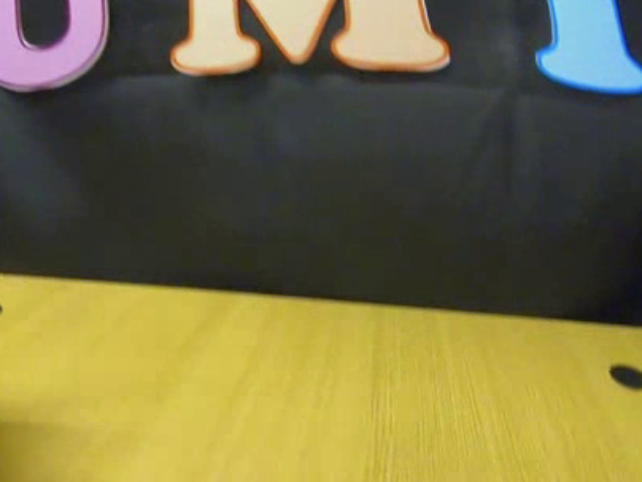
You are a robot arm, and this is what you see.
I'd like the distance from the camera to the wooden table @ <398, 435>. Looks like 15.3 inches.
I'd like the distance from the camera to the spot at pixel <228, 210>. Looks like 27.2 inches.
I'd like the distance from the camera to the spot at pixel <137, 31>. Looks like 25.6 inches.
I'd like the distance from the camera to the spot at pixel <174, 182>. Looks like 27.2 inches.
I'd like the distance from the camera to the spot at pixel <177, 139>. Looks like 26.6 inches.
I'd like the distance from the camera to the spot at pixel <231, 178>. Looks like 26.8 inches.
Let me know the depth of the spot at pixel <436, 277>. Somewhere near 26.3 inches.
What's the depth to the spot at pixel <293, 190>? About 26.5 inches from the camera.
